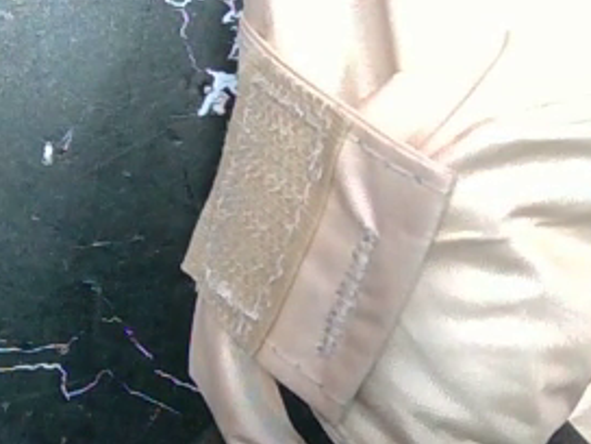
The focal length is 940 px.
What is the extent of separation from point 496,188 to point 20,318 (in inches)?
3.24

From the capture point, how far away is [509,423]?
0.106 meters

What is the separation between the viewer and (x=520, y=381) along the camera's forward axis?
4.12 inches

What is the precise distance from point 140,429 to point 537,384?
0.072 m

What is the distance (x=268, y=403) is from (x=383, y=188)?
3.1cm

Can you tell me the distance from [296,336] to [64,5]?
67 mm

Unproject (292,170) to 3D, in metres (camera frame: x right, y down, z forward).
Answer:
(0.000, -0.006, 0.107)

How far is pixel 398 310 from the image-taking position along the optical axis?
0.101m

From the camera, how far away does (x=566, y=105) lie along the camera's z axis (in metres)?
0.098

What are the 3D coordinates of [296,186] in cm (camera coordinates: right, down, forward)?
(0.1, -0.4, 10.7)

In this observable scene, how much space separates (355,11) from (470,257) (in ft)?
0.098

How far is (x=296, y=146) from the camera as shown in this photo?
106 millimetres

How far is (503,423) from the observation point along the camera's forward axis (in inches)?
4.15

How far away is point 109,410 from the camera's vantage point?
15.2cm

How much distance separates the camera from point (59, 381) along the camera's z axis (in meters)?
0.150

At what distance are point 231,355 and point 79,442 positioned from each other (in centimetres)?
4.9

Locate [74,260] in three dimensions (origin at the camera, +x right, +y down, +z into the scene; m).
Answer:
(-0.033, 0.006, 0.149)

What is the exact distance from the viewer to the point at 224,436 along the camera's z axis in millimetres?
116
